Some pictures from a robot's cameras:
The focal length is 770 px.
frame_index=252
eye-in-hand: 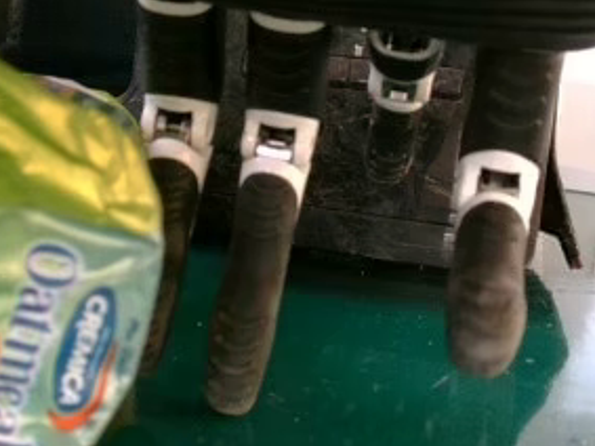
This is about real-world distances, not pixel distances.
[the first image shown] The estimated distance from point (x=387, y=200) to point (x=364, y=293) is 3 cm.
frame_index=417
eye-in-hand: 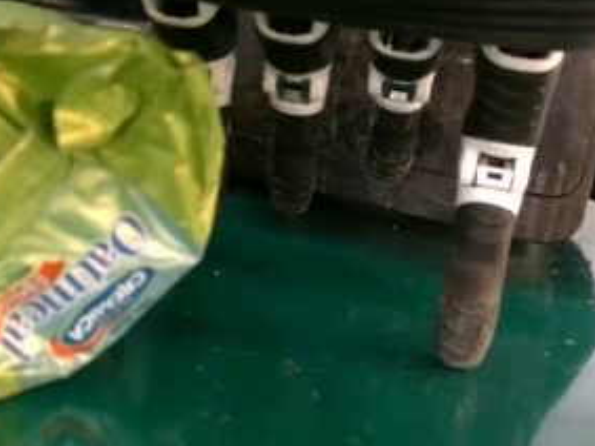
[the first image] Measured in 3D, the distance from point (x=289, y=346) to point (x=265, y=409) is 4 cm.
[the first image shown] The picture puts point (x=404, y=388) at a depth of 16 cm.
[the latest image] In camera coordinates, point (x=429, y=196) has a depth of 20 cm.
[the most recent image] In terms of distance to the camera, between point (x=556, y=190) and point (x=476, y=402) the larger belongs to point (x=556, y=190).
